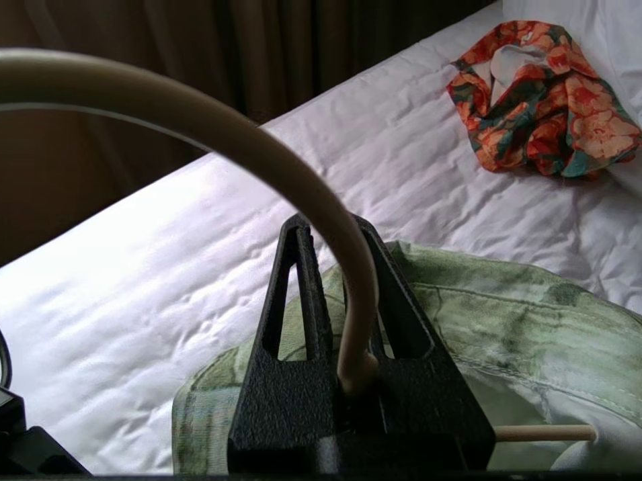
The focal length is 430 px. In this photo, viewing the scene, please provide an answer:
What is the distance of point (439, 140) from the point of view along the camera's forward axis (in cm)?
85.7

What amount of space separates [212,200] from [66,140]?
0.977m

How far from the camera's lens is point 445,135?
0.867 metres

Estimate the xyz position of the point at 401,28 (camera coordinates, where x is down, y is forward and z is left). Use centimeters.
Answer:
(-86.6, 178.2, -32.6)

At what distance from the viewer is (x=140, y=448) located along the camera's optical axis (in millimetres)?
519

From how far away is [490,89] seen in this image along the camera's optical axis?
0.882 metres

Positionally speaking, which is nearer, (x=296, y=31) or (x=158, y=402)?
(x=158, y=402)

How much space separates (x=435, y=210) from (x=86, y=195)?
135.9cm

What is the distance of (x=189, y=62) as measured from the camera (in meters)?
1.511

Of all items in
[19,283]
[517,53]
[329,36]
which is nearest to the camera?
[19,283]

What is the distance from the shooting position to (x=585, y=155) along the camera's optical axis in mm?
703

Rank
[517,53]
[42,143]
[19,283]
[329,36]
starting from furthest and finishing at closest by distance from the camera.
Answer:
[329,36]
[42,143]
[517,53]
[19,283]

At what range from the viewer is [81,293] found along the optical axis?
2.139 feet

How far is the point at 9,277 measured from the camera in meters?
0.676

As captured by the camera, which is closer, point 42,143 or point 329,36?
point 42,143

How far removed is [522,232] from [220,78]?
4.241ft

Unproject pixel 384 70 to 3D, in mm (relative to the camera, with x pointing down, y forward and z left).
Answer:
(-396, 1017, -145)

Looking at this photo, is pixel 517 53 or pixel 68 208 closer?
pixel 517 53

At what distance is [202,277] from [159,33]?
108.0cm

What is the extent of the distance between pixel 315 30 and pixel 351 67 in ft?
0.702

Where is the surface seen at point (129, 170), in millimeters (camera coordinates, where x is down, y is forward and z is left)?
(-277, 1648, 753)

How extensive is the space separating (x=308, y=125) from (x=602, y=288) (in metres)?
0.587

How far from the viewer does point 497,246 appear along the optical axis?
2.283ft
